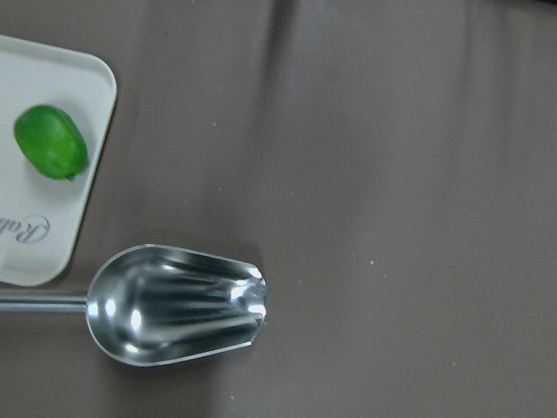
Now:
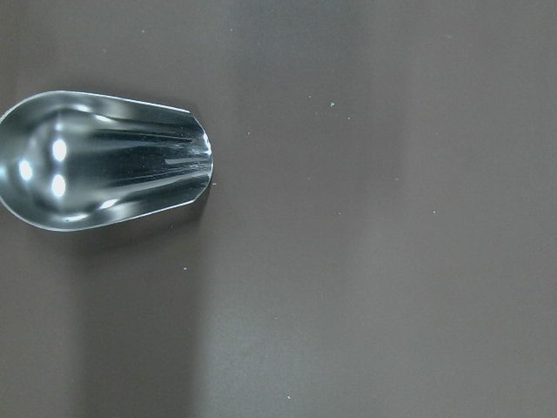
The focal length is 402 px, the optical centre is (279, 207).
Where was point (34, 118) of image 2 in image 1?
[125, 265]
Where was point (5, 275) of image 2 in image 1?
[71, 393]
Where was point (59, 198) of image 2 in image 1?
[135, 333]
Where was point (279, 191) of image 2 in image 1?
[322, 334]
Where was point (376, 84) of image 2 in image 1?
[409, 247]
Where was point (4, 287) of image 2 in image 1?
[68, 405]
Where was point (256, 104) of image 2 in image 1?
[307, 256]
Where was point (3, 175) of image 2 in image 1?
[93, 314]
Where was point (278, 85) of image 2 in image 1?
[326, 242]
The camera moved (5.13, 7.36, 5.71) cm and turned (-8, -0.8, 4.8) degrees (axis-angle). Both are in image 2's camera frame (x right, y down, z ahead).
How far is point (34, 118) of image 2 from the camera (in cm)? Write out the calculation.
In image 1: (125, 265)
Lens distortion: small
With the camera's turn undone = (125, 265) rotated by (8, 0.8, -4.8) degrees = (136, 221)
Parallax in y = 221 − 118 = 103 px
Pixels from centre = 221 − 207 = 14 px
Depth = (focal length × move down − pixels from centre × move ahead) ÷ parallax = (402 × 7.36 − 14 × 5.71) ÷ 103 = (2958.72 − 79.94) ÷ 103 = 2878.78 ÷ 103 = 27.9 cm
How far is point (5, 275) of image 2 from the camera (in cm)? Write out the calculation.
In image 1: (71, 393)
Lens distortion: small
With the camera's turn undone = (71, 393) rotated by (8, 0.8, -4.8) degrees = (102, 343)
Parallax in x = 102 − 5 = 97 px
Pixels from centre = 102 − 279 = -177 px
Depth = (focal length × move right − pixels from centre × move ahead) ÷ parallax = (402 × 5.13 − (-177) × 5.71) ÷ 97 = (2062.26 − (-1010.67)) ÷ 97 = 3072.93 ÷ 97 = 31.7 cm
